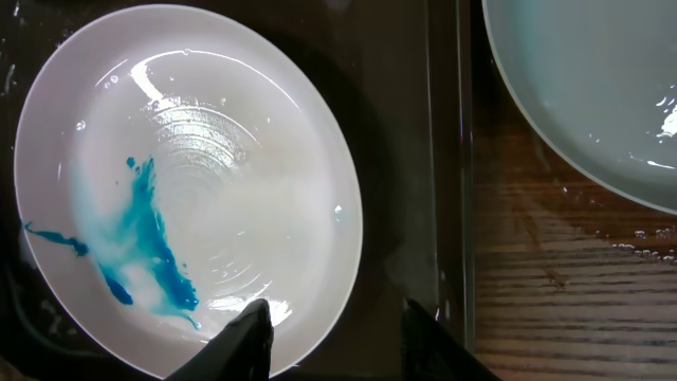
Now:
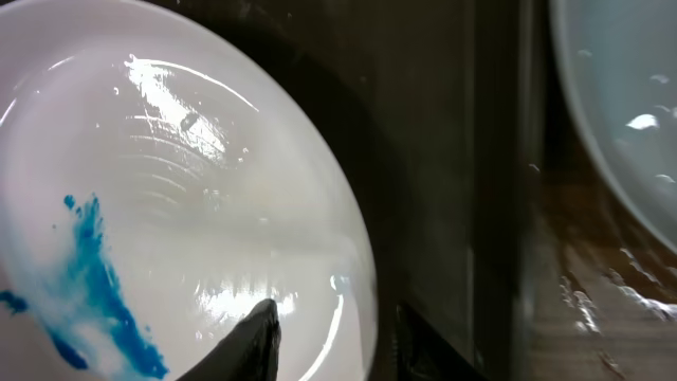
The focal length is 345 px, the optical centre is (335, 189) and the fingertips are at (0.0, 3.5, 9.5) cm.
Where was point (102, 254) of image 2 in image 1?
[152, 203]
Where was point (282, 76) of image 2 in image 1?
[297, 64]
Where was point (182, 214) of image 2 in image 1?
[220, 172]
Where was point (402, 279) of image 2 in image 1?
[384, 222]
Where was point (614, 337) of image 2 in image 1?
[555, 255]
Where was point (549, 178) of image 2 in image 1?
[493, 131]
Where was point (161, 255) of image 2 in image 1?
[204, 205]
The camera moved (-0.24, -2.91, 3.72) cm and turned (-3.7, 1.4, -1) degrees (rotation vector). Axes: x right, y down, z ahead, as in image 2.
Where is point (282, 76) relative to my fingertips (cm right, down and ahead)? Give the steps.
Same point in image 1: (297, 64)
Lens distortion: small
With the camera's turn undone = (297, 64) rotated by (3.7, -1.4, 1) degrees = (290, 37)
Shift in y = 37 − 76 = -39 px
Pixels from centre = 37 − 189 = -152 px
Depth = (focal length × move down − pixels from centre × move ahead) ÷ shift = (345 × (-2.91) − (-152) × 3.72) ÷ (-39) = (-1003.95 − (-565.44)) ÷ (-39) = -438.51 ÷ (-39) = 11.2 cm
Right of the camera = (x − centre x) × depth ÷ focal length = (282 − 335) × 11.2 ÷ 345 = -1.7 cm
Down from the camera = (y − centre y) × depth ÷ focal length = (76 − 189) × 11.2 ÷ 345 = -3.7 cm
From the fingertips = (right, down, depth) − fingertips = (-1.7, -3.7, 11.2) − (0.0, 3.5, 9.5) = (-1.7, -7.2, 1.7) cm
Between the fingers? no
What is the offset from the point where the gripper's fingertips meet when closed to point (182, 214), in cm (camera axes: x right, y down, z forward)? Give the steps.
Same point in image 1: (220, 172)
Lens distortion: small
With the camera's turn undone = (220, 172) rotated by (3.7, -1.4, 1) degrees = (210, 147)
Shift in y = 147 − 214 = -67 px
Pixels from centre = 147 − 189 = -42 px
Depth = (focal length × move down − pixels from centre × move ahead) ÷ shift = (345 × (-2.91) − (-42) × 3.72) ÷ (-67) = (-1003.95 − (-156.24)) ÷ (-67) = -847.71 ÷ (-67) = 12.7 cm
Right of the camera = (x − centre x) × depth ÷ focal length = (182 − 335) × 12.7 ÷ 345 = -5.6 cm
Down from the camera = (y − centre y) × depth ÷ focal length = (214 − 189) × 12.7 ÷ 345 = 0.9 cm
From the fingertips = (right, down, depth) − fingertips = (-5.6, 0.9, 12.7) − (0.0, 3.5, 9.5) = (-5.6, -2.6, 3.2) cm
Between the fingers? no
